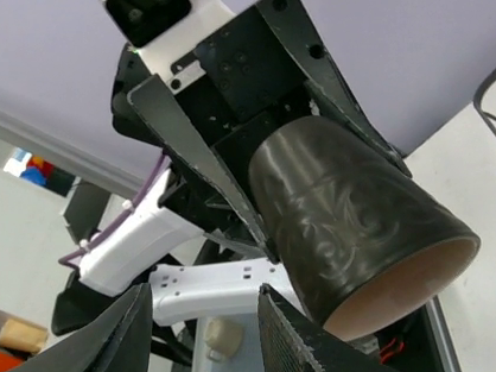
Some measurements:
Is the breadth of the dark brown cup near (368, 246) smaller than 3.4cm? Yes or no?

No.

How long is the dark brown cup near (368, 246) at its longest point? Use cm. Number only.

9.4

